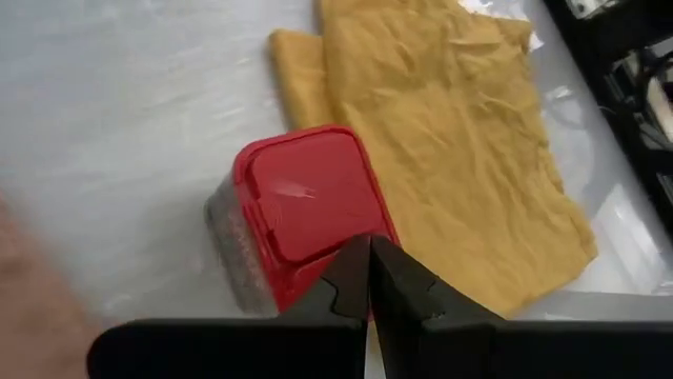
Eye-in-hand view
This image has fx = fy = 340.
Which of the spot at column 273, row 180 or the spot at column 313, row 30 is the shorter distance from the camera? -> The spot at column 273, row 180, I think.
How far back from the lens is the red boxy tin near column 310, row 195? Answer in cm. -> 10.3 centimeters from the camera.
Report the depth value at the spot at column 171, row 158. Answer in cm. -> Depth: 16.2 centimeters.
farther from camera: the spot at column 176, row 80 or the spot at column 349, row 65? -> The spot at column 349, row 65, it's more distant.
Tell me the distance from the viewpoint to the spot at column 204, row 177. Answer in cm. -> Estimated at 16.7 centimeters.
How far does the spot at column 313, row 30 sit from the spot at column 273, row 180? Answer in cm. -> My estimate is 15.0 centimeters.
